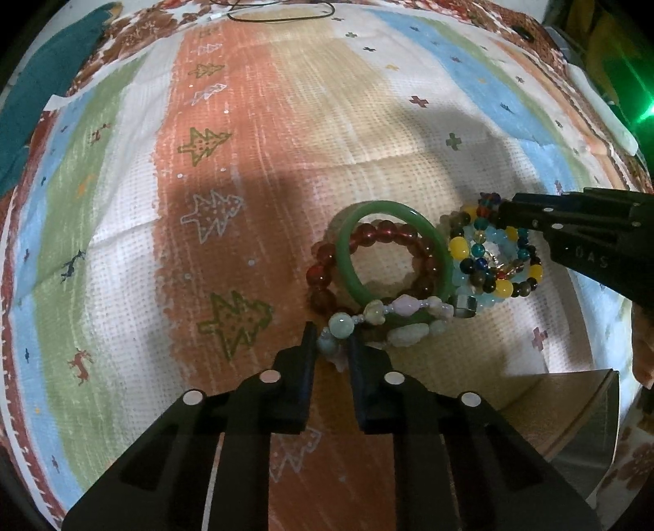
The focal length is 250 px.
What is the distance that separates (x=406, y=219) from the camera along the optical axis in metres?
0.15

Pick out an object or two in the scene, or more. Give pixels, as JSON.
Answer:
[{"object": "cardboard box", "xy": [572, 413]}, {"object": "pale stone bracelet", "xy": [403, 306]}, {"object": "teal cloth", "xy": [49, 77]}, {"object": "green bangle", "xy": [440, 253]}, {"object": "multicoloured bead bracelet", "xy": [496, 261]}, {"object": "black cord", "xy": [282, 12]}]

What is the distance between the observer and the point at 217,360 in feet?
0.37

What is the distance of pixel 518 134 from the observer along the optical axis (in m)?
0.19

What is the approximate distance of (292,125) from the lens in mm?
163

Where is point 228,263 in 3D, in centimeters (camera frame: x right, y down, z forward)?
(-5.7, -0.3, 13.0)

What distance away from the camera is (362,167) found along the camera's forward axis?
6.16 inches

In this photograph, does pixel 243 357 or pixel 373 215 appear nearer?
pixel 243 357

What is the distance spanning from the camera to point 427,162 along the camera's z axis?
16.3 centimetres

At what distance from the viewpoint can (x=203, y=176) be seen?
0.14m

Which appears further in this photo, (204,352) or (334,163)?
(334,163)

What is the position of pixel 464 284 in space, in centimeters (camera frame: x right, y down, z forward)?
(7.9, 0.9, 13.4)

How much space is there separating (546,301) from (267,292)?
202 mm

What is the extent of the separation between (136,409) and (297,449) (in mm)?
100

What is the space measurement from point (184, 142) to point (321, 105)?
113 millimetres

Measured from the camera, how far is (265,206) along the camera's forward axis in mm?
143

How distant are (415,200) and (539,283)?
12.1 cm

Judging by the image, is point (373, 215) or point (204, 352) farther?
point (373, 215)
